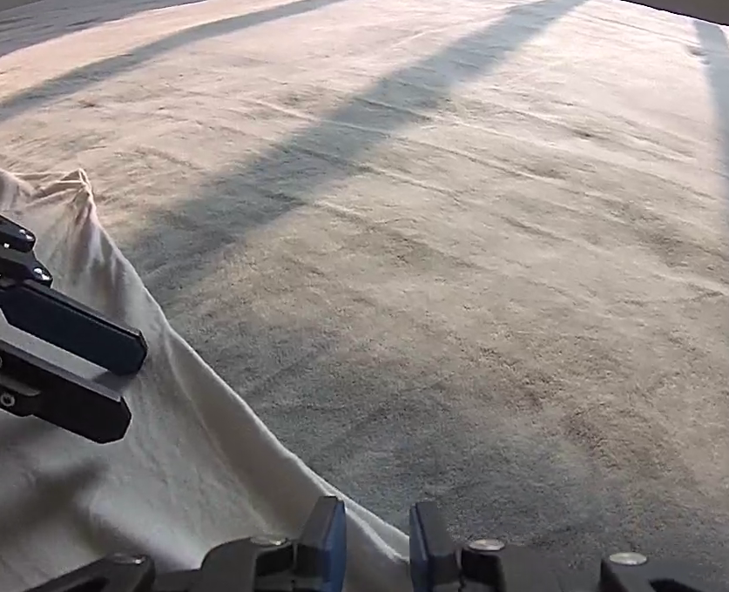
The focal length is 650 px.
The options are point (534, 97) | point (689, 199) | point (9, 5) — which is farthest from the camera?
point (9, 5)

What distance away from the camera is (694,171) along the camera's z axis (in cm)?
42.1

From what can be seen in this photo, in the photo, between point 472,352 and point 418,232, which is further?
point 418,232

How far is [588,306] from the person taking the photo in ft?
0.902

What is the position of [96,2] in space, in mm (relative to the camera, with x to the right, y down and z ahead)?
(-548, -615, 1156)

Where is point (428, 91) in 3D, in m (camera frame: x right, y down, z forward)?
(0.054, -0.179, 0.544)

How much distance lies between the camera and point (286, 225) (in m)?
0.329

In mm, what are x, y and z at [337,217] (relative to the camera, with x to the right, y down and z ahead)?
(-14, -41, 338)

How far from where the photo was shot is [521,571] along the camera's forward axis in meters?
0.089

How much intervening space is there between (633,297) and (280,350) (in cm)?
16.3

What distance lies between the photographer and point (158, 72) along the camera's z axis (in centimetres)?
61.6

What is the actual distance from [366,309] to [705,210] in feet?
0.797

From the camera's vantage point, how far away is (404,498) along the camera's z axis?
18.6 cm

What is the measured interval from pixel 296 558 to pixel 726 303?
0.266 metres

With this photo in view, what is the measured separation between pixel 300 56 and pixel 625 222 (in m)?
0.435

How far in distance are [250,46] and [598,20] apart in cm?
62.5

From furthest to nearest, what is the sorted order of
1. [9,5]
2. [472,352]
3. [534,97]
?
1. [9,5]
2. [534,97]
3. [472,352]

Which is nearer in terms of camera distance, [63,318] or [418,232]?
[63,318]

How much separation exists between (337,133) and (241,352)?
0.248m

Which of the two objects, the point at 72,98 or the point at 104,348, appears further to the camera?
the point at 72,98

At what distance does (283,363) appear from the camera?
0.239 m

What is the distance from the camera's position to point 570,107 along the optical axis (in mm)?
527

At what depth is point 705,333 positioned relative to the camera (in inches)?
10.28
